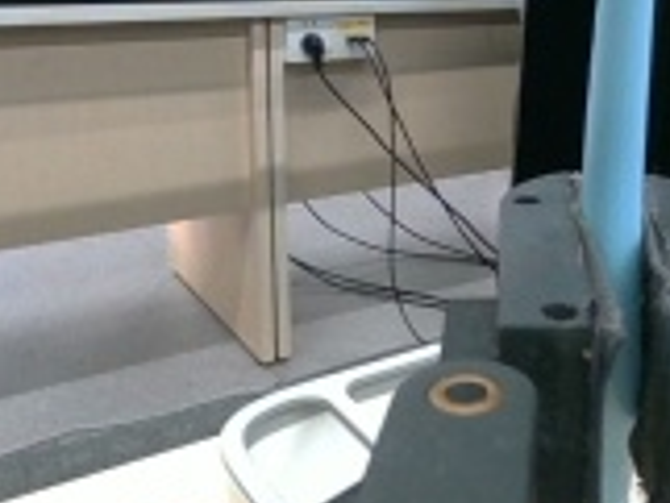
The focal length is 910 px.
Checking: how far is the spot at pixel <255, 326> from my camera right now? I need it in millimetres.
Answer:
around 1865 mm
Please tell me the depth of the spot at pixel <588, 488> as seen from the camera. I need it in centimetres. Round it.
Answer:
around 8 cm
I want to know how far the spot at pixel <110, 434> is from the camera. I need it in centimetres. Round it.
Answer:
around 166 cm
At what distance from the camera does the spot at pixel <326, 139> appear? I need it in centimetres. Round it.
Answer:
around 173 cm
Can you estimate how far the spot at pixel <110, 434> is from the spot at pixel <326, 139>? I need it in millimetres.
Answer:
around 630 mm
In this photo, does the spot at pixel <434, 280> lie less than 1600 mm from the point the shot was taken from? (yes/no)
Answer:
no
